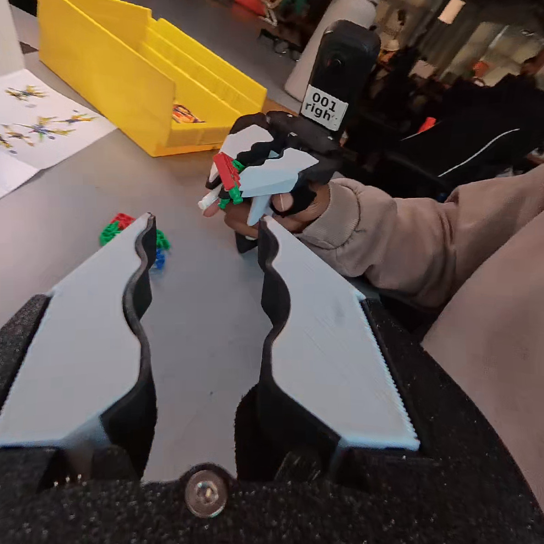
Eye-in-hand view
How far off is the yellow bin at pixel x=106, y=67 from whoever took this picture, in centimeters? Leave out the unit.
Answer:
42.9
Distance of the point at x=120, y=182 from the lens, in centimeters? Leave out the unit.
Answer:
38.4
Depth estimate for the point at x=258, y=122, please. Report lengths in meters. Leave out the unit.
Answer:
0.317
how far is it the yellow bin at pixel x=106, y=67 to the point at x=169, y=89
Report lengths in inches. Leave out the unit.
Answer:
4.5
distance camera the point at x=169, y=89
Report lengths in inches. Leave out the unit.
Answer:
15.5
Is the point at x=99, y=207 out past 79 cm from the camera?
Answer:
No.
